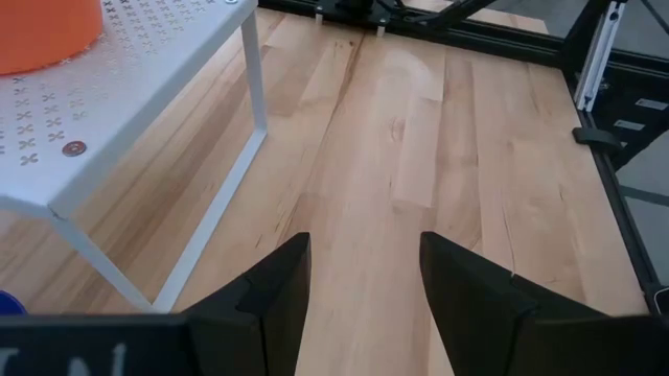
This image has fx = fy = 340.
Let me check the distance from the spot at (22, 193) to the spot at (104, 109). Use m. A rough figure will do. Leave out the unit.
0.06

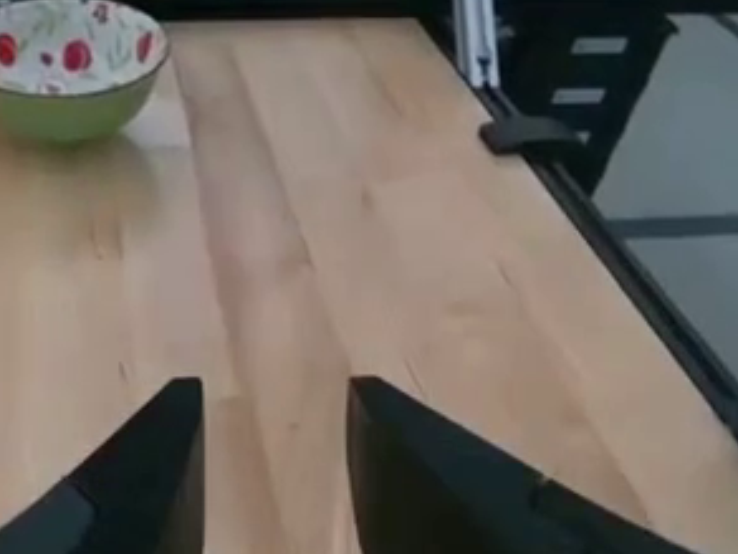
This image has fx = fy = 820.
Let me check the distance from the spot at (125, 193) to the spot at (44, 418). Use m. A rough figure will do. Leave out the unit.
0.16

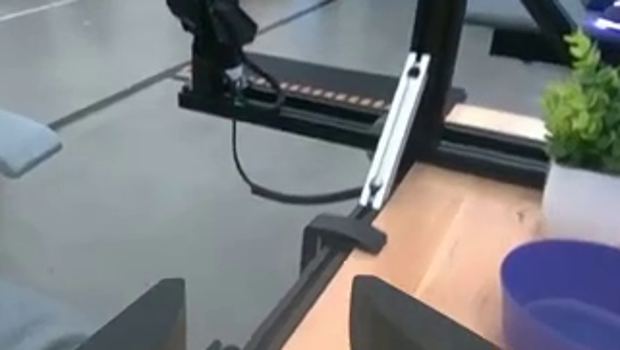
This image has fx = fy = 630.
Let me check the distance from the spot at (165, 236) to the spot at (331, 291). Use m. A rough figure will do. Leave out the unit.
1.50

